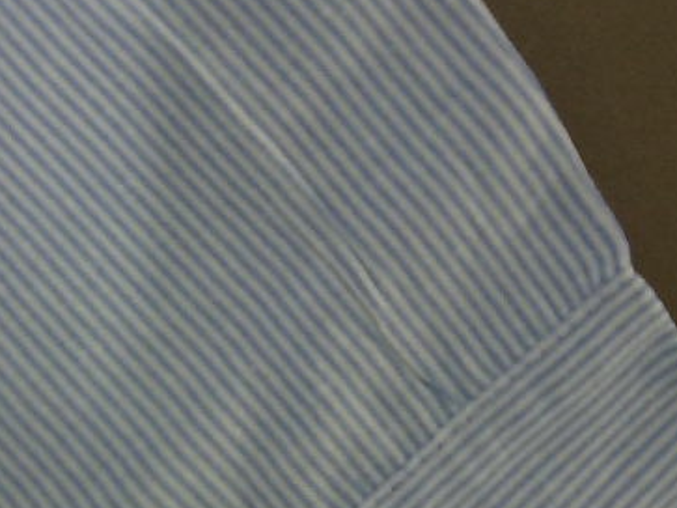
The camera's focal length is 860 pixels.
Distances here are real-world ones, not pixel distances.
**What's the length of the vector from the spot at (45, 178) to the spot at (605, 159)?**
92 mm

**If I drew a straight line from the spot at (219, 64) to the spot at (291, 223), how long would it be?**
28 mm

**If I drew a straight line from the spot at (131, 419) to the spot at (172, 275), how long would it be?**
26 mm

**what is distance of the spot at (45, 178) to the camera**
141 mm

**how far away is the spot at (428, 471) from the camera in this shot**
145 mm

